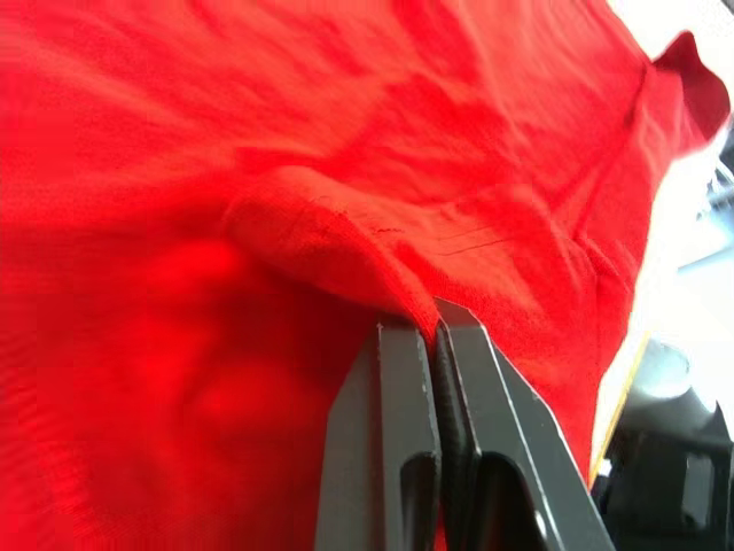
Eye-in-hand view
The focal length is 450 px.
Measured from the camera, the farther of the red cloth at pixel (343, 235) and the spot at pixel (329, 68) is the spot at pixel (329, 68).
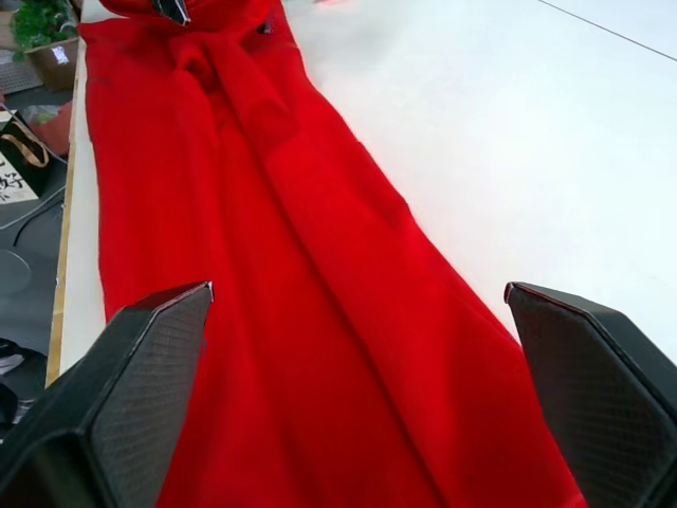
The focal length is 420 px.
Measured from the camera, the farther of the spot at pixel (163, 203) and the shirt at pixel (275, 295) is the spot at pixel (163, 203).
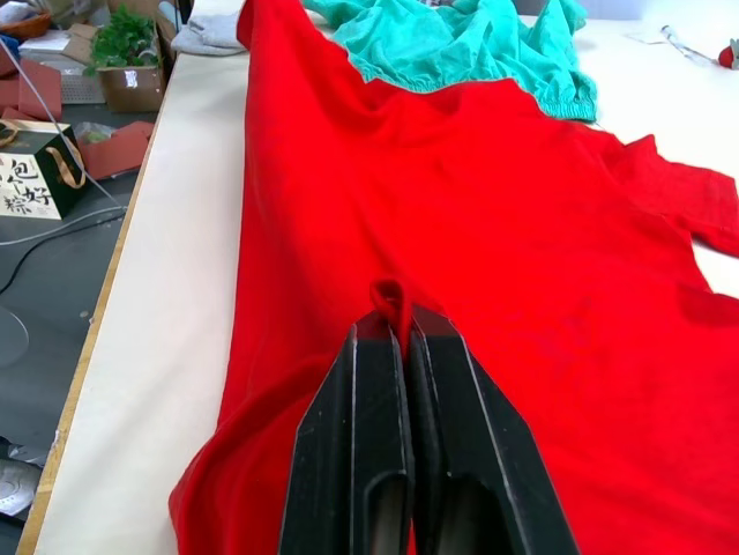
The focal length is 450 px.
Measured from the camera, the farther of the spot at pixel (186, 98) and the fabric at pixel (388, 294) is the spot at pixel (186, 98).
